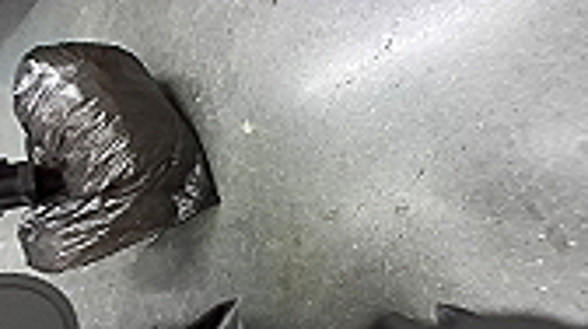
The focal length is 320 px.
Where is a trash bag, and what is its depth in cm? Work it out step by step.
Pixel: (99, 131)
Edges: (61, 42), (128, 245)
Apparent size = sqrt((128 - 61)**2 + (245 - 42)**2) = 214 px
Actual size ~ 27.6 cm
Distance from the camera = focal length * actual size / apparent size = 320 * 27.6 / 214 = 41.3 cm
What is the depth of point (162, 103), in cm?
45.1
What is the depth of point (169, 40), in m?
0.553
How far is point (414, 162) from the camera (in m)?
0.332
